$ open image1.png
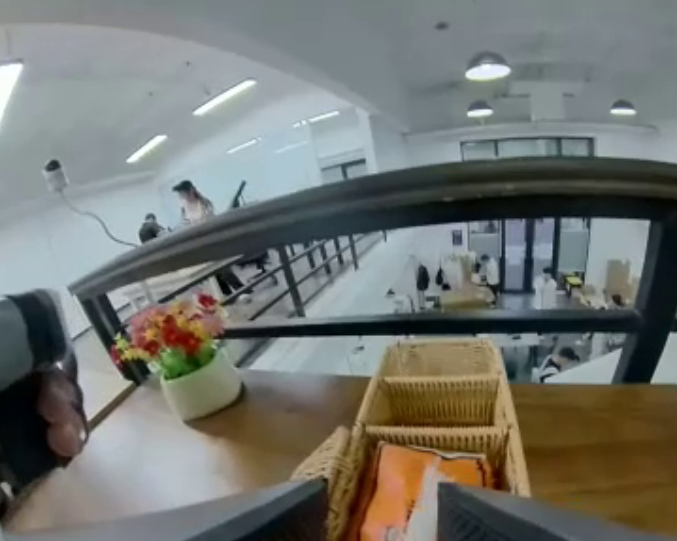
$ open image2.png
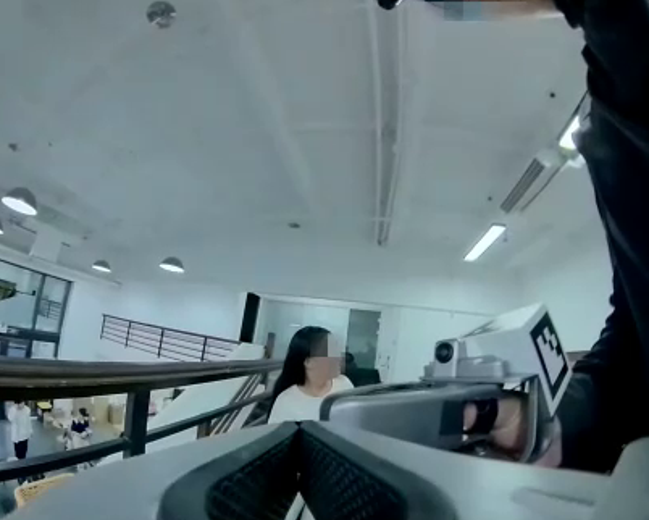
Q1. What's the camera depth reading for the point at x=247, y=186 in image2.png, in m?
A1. It's about 4.19 m away.

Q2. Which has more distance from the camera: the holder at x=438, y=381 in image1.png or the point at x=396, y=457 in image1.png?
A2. I think the holder at x=438, y=381 in image1.png.

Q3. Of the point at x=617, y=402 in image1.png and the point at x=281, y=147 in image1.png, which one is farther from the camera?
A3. My answer is the point at x=281, y=147 in image1.png.

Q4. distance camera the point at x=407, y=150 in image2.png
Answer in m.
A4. 2.85 m from the camera.

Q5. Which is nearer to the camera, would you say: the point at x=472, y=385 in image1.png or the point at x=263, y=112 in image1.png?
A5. It looks like the point at x=472, y=385 in image1.png is nearer.

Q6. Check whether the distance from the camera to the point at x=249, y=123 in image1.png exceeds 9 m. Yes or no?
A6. no

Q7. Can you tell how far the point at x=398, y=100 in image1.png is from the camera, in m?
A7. I'd say 5.63 m.

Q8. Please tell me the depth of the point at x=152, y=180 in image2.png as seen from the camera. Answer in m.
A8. Looks like 3.94 m.

